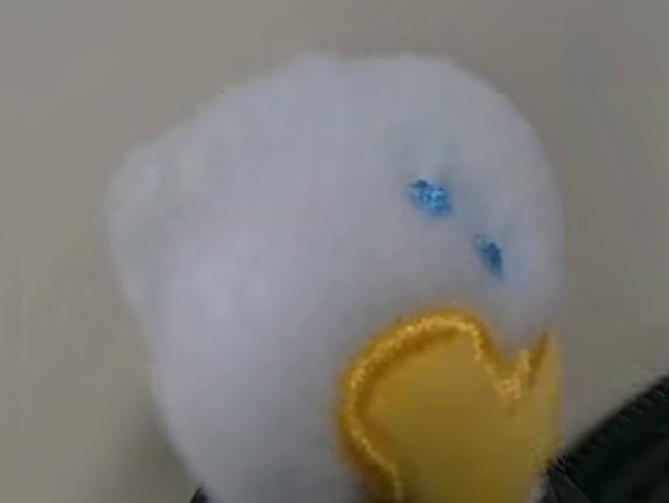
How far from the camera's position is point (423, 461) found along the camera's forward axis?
0.06 metres

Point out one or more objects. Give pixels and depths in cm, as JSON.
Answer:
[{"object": "white plush duck charm", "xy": [345, 308], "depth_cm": 6.1}]

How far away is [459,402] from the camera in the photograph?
6.1 centimetres

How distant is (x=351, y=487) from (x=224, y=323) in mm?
15

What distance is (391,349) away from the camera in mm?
60

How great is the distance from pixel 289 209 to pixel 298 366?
1.4cm

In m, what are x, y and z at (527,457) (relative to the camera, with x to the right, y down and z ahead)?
(0.015, 0.016, 0.064)

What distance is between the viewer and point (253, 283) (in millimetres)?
61

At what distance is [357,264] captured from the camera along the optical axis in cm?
6.3

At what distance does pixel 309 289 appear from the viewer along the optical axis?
0.06m

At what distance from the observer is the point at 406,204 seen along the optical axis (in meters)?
0.07

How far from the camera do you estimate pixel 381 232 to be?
0.07 metres

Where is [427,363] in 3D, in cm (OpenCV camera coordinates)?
(0.7, 0.8, 6.0)
